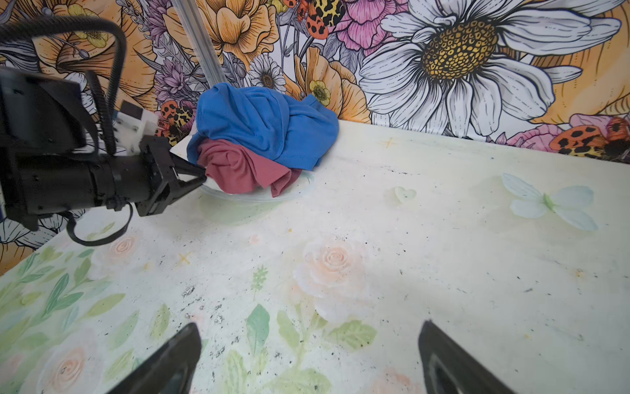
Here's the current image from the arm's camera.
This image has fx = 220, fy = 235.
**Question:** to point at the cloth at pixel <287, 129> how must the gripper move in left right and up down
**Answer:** Left by 0.037 metres; up by 0.021 metres

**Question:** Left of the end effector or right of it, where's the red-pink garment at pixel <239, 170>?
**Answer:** Left

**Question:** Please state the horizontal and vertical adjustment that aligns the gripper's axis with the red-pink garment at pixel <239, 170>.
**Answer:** Left by 0.122 metres; down by 0.037 metres

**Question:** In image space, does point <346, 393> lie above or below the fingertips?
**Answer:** Below

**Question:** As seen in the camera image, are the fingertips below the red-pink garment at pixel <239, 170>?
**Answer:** Yes

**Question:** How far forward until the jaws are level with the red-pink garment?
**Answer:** 0.326 metres

